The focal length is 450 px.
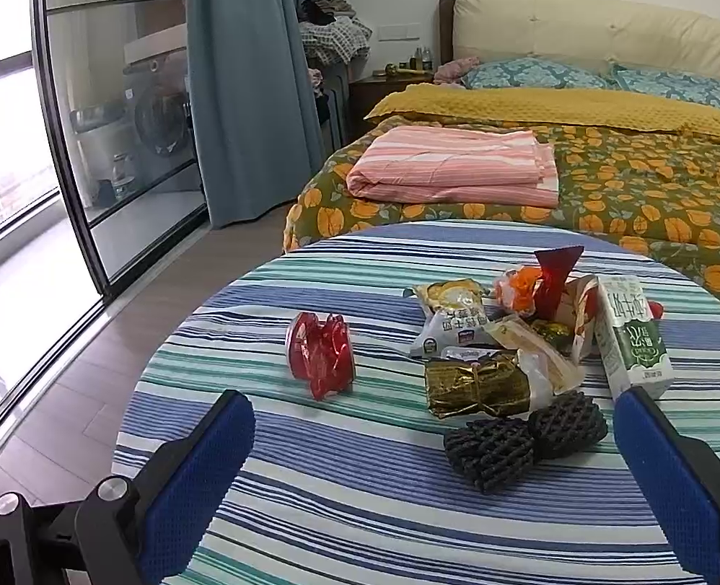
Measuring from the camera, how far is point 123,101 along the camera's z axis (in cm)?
166.5

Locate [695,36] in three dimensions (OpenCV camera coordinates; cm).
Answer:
(171.4, -137.3, 153.8)

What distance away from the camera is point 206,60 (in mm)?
1543

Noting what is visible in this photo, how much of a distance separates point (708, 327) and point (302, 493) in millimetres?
442

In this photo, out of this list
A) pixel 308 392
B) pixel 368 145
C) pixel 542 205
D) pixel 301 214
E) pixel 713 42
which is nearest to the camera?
pixel 308 392

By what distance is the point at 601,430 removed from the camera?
0.286 metres

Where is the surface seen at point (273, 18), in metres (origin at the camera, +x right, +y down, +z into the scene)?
(-0.432, -1.193, 1.668)

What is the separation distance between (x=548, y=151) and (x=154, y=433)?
0.784 metres

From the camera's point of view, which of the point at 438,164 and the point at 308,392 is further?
the point at 438,164

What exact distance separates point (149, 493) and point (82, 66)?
192.4cm

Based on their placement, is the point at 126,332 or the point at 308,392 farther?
the point at 126,332

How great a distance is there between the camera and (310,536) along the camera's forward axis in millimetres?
270

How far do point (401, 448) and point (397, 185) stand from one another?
1.573 feet

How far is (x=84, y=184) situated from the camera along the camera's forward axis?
1493 mm

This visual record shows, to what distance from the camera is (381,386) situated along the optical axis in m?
0.388

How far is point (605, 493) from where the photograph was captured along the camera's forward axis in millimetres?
257

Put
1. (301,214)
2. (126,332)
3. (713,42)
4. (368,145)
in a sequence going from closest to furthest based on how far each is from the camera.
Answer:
(301,214) < (368,145) < (126,332) < (713,42)

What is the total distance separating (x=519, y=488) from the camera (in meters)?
0.278

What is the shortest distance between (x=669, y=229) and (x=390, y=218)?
17.59 inches

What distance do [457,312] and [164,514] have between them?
1.196ft

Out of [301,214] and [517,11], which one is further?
[517,11]

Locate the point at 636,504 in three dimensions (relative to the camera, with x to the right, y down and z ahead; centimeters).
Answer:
(18.7, 15.4, 24.1)

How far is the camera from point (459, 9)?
6.514 feet
